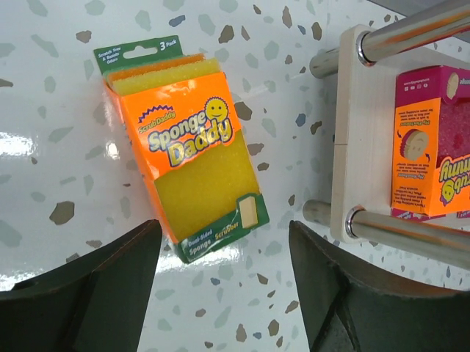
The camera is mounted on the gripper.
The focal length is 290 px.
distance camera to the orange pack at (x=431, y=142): 0.25 meters
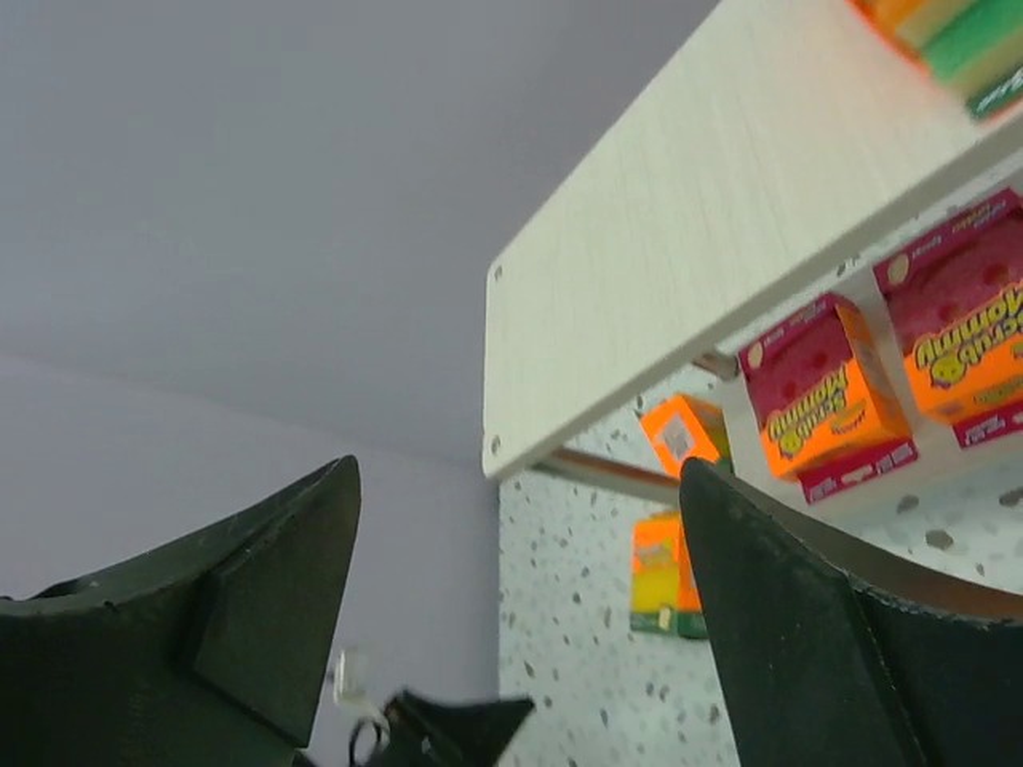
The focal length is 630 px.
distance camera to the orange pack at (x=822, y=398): 0.51 meters
